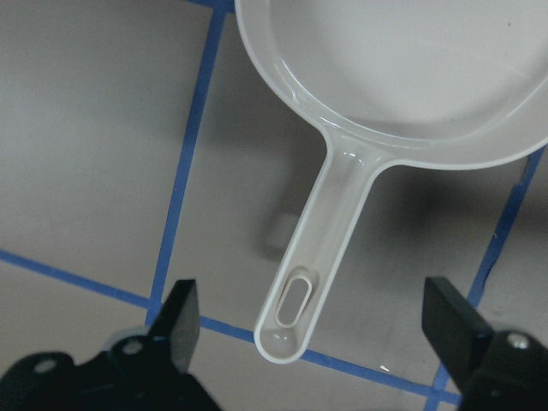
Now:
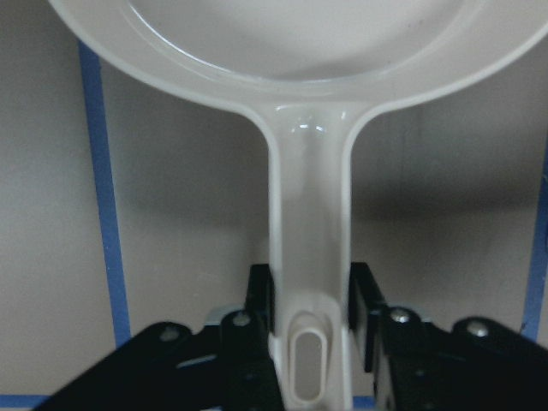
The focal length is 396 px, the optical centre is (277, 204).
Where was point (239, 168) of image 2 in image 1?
[296, 176]
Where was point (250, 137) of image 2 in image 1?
[310, 158]
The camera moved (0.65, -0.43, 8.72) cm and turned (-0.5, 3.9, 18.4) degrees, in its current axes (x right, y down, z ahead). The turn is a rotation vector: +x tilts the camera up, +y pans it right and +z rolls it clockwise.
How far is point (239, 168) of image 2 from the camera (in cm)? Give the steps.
In image 1: (296, 176)
Lens distortion: small
Corrected for the turn = (296, 176) rotated by (0.5, -3.9, -18.4) degrees = (259, 172)
Parallax in x = 259 - 239 = 20 px
Pixels from centre = 259 - 277 = -18 px
Depth = (focal length * move right - pixels from centre * move ahead) / parallax = (396 * 0.65 - (-18) * 8.72) / 20 = (257.4 - (-156.96)) / 20 = 414.36 / 20 = 20.7 cm
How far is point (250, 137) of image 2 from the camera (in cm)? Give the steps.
In image 1: (310, 158)
Lens distortion: small
Corrected for the turn = (310, 158) rotated by (0.5, -3.9, -18.4) degrees = (267, 151)
Parallax in x = 267 - 250 = 17 px
Pixels from centre = 267 - 277 = -10 px
Depth = (focal length * move right - pixels from centre * move ahead) / parallax = (396 * 0.65 - (-10) * 8.72) / 17 = (257.4 - (-87.2)) / 17 = 344.6 / 17 = 20.3 cm
